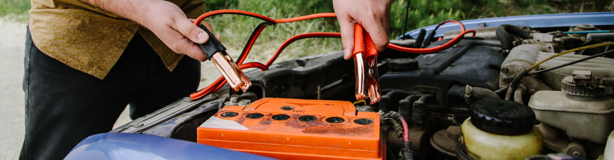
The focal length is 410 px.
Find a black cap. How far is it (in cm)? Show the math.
Pixel: (502, 116)
Endpoints: (471, 113), (534, 120)
Apparent span = √((534 − 471)² + (120 − 113)²) = 63 px
True span ≈ 7.5 cm
Distance = focal length × true span / apparent span = 410 × 7.5 / 63 = 48.8 cm
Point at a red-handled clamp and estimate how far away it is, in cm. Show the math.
Pixel: (365, 66)
Endpoints: (360, 24), (371, 103)
Apparent span = √((371 − 360)² + (103 − 24)²) = 80 px
True span ≈ 11.6 cm
Distance = focal length × true span / apparent span = 410 × 11.6 / 80 = 59.5 cm
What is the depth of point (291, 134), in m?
0.495
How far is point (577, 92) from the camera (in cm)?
52.7
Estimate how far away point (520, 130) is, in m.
0.475
